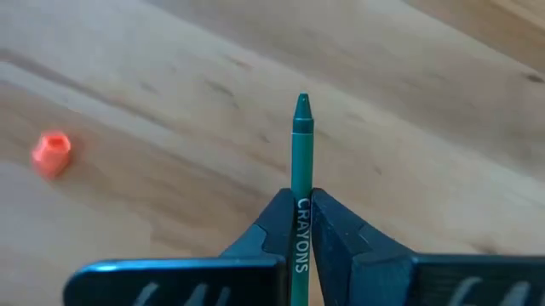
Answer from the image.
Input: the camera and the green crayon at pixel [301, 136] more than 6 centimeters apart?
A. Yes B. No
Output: A
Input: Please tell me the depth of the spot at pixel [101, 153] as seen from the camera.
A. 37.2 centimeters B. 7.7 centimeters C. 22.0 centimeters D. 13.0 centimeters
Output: D
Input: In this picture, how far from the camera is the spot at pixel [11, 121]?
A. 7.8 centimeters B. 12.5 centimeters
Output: B
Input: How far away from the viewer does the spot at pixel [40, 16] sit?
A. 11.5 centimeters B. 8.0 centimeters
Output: A
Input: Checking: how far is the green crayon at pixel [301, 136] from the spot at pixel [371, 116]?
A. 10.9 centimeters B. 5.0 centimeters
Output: B
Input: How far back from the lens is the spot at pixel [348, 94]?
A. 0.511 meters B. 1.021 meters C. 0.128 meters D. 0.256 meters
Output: C
